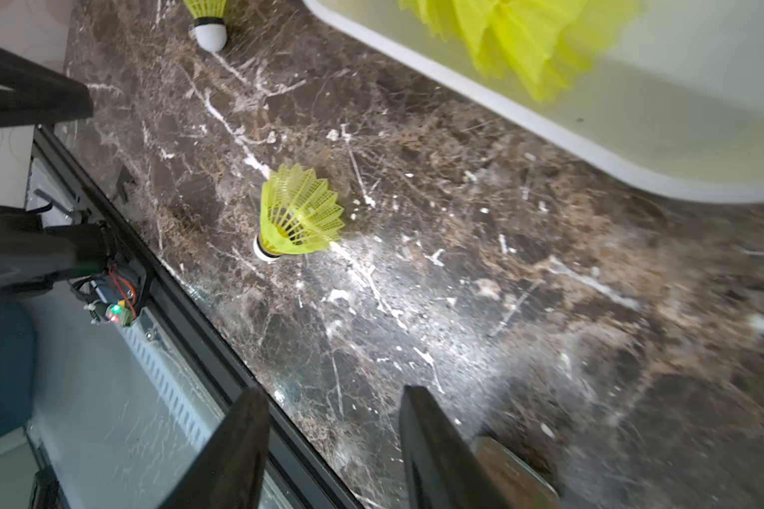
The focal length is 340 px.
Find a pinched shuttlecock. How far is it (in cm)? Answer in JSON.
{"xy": [301, 224], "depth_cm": 24.8}
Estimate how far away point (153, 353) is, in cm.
40.0
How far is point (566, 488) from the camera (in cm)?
18.6
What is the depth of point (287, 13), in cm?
27.5
